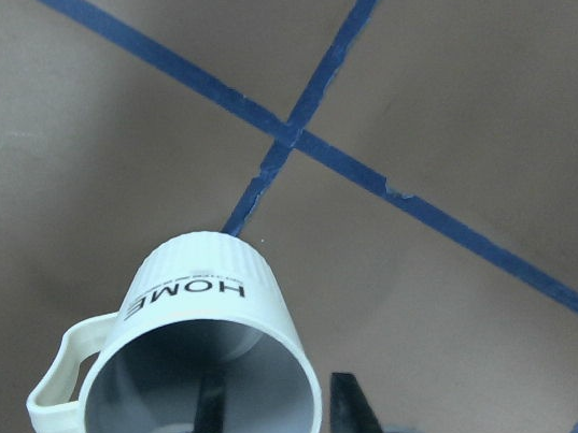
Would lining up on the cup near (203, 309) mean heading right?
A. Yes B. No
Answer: B.
